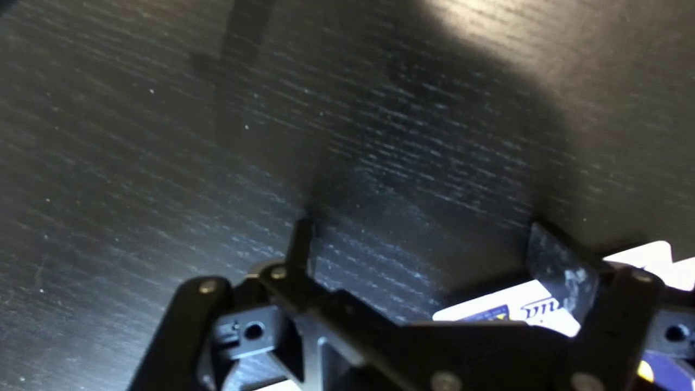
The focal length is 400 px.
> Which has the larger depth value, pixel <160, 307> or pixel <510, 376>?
Pixel <160, 307>
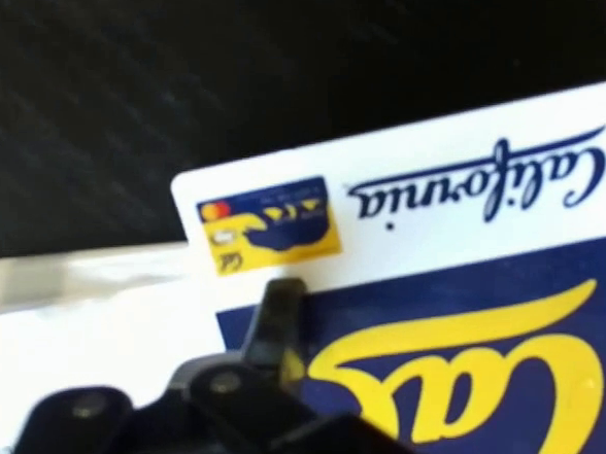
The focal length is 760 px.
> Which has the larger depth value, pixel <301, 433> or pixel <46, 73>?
Pixel <46, 73>
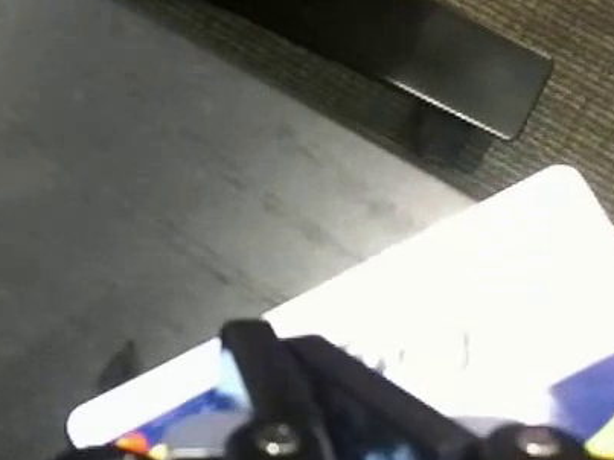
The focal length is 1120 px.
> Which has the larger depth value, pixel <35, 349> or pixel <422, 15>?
Pixel <422, 15>
